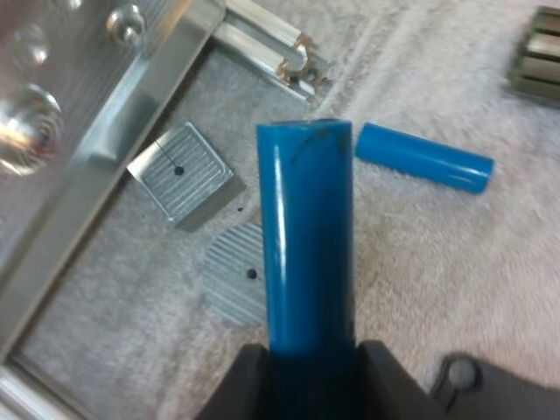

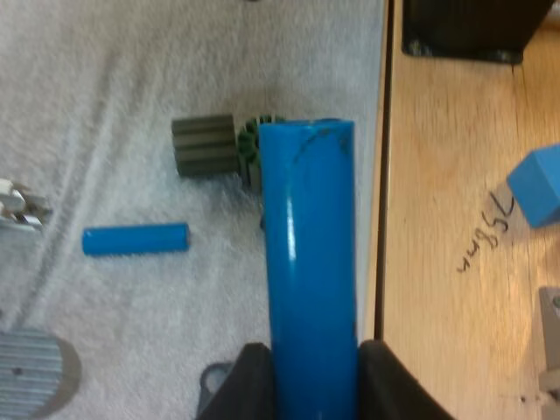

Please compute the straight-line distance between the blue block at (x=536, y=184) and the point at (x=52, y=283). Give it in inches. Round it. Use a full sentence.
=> Taking depth into account, the blue block at (x=536, y=184) and the point at (x=52, y=283) are 12 inches apart.
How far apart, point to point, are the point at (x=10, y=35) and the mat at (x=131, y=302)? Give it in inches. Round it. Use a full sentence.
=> The distance from the point at (x=10, y=35) to the mat at (x=131, y=302) is 9 inches.
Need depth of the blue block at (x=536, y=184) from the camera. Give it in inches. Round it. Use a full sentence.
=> The blue block at (x=536, y=184) sits 14 inches from the camera.
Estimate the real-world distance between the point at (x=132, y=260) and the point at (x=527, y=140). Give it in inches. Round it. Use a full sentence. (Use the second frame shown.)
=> A straight line from the point at (x=132, y=260) to the point at (x=527, y=140) would be 11 inches long.
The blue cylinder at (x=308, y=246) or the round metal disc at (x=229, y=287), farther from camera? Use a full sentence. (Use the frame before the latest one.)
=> Of the blue cylinder at (x=308, y=246) and the round metal disc at (x=229, y=287), the one farther from the camera is the round metal disc.
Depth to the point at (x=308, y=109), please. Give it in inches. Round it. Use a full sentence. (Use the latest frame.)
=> The point at (x=308, y=109) appears at a camera distance of 15 inches.
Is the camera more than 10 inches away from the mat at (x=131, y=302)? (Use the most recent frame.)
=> yes
